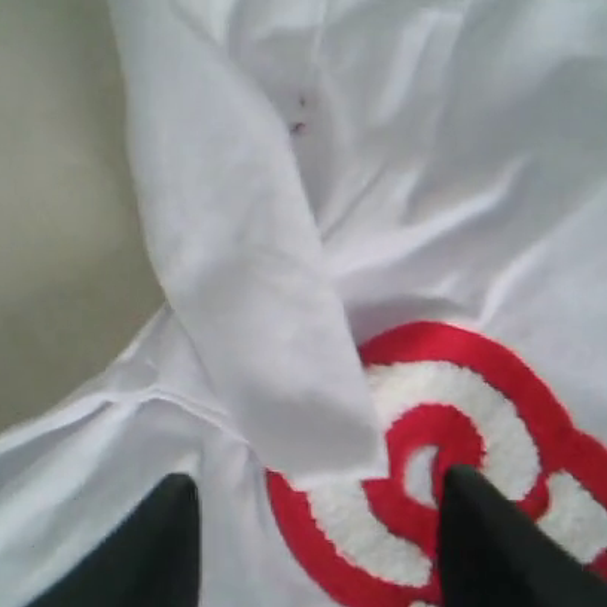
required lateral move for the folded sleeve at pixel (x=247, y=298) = left
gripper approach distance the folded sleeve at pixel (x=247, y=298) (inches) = 5
